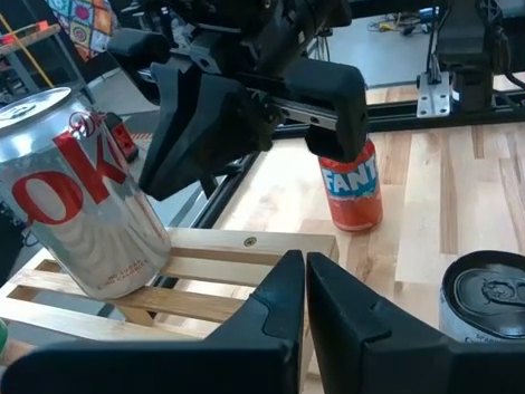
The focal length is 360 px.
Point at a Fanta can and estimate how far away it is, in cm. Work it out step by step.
Position in the image: (351, 179)
Endpoints: (326, 193), (379, 181)
Size in pixels = √((379 − 326)² + (193 − 181)²) = 54 px
Physical size ≈ 6.3 cm
Distance from the camera = focal length × physical size / size in pixels = 360 × 6.3 / 54 = 42.0 cm
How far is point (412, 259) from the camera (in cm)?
40.5
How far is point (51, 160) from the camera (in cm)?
17.6
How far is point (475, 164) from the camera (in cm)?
49.8
